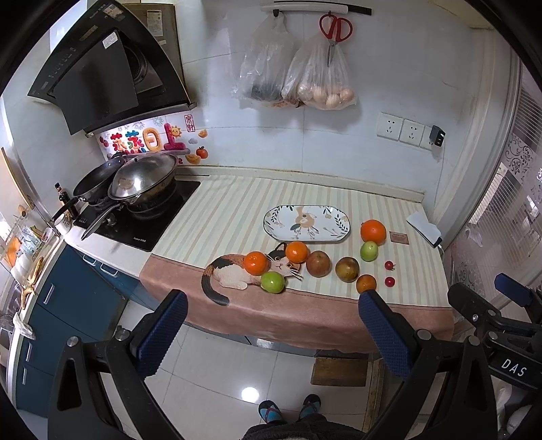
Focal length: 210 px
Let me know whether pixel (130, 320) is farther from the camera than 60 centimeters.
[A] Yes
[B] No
[A]
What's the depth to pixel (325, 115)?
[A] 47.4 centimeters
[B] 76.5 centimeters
[A]
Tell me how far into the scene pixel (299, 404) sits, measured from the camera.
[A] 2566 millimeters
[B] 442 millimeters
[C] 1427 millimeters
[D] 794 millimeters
[D]
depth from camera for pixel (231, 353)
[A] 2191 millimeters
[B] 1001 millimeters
[B]
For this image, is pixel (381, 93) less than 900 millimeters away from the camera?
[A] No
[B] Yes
[B]
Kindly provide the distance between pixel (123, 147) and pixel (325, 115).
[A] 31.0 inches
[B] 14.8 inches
[A]
